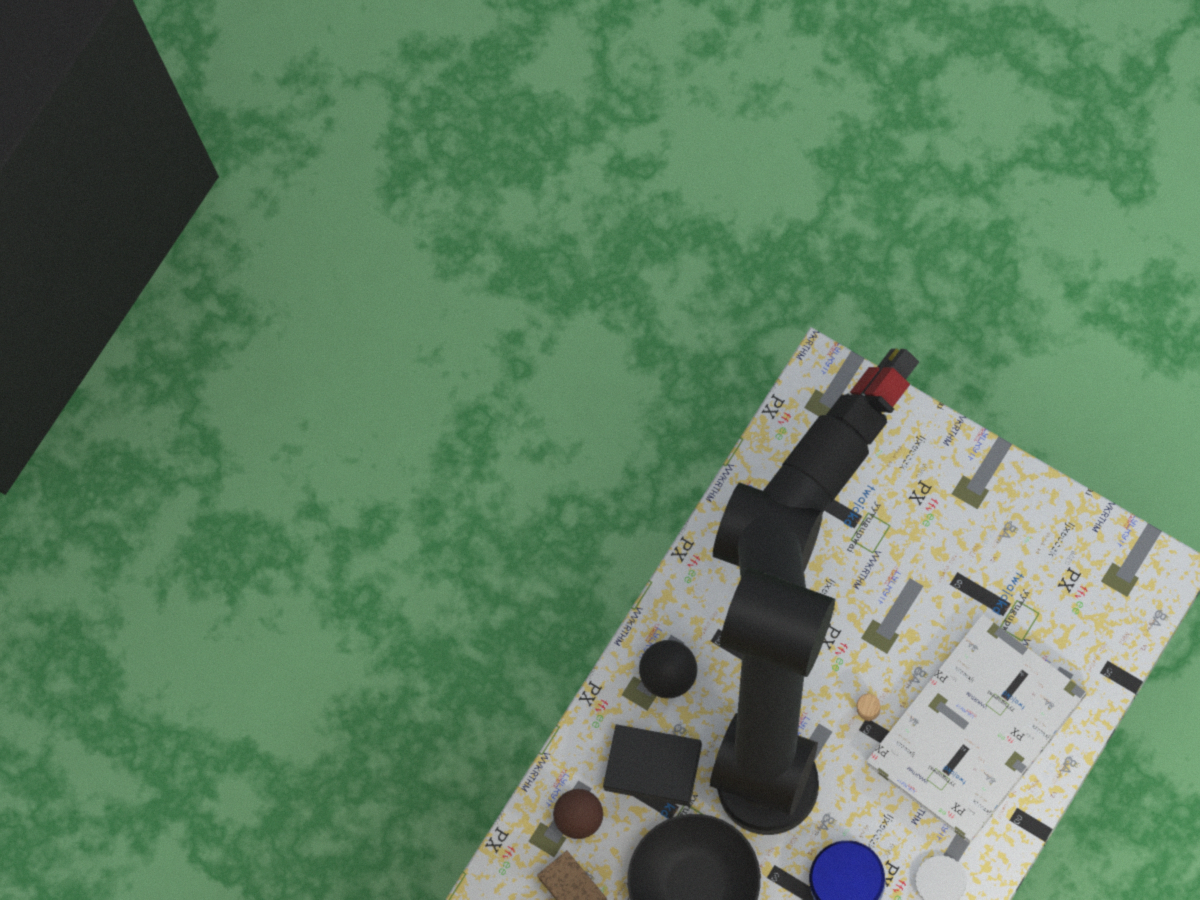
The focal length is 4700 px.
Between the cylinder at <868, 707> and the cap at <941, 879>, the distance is 0.7ft.
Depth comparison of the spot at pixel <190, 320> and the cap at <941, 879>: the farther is the spot at pixel <190, 320>.
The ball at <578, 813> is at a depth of 17.3ft.
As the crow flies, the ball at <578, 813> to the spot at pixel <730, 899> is 0.6ft.
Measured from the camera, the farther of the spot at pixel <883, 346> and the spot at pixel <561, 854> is the spot at pixel <883, 346>.
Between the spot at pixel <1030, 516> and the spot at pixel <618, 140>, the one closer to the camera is the spot at pixel <1030, 516>.
